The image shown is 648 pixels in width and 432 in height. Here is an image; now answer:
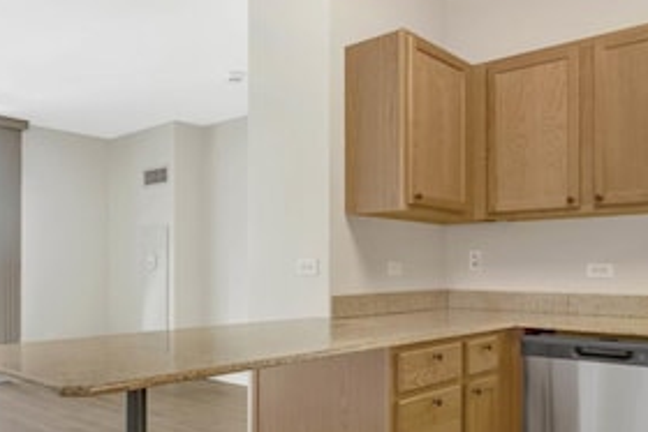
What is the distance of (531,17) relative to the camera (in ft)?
12.0

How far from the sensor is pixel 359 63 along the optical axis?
298cm

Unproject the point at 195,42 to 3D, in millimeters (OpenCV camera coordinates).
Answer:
(-967, -1249, 4488)

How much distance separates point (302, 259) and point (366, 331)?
82 centimetres

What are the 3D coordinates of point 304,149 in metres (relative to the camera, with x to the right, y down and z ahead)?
(-0.12, -0.32, 3.04)

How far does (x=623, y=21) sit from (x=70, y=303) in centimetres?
595

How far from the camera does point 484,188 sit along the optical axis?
3346 mm

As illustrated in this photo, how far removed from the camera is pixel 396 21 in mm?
3502

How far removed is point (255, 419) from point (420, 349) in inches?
30.1

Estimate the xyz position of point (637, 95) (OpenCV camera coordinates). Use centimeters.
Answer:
(137, -51, 298)

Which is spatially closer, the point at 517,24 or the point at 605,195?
the point at 605,195

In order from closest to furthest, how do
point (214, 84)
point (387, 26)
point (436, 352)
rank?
1. point (436, 352)
2. point (387, 26)
3. point (214, 84)

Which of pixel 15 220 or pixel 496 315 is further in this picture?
pixel 15 220

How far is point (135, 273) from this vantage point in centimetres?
688

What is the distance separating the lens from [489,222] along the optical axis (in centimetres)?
362

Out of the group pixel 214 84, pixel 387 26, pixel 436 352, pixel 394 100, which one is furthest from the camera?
pixel 214 84

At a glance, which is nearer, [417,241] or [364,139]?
[364,139]

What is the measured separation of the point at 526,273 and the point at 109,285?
208 inches

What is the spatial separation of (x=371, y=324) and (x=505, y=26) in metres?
2.09

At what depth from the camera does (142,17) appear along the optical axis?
4.00 m

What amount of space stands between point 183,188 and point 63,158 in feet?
5.05

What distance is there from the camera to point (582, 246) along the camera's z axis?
336 centimetres

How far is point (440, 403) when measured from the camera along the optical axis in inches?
90.9
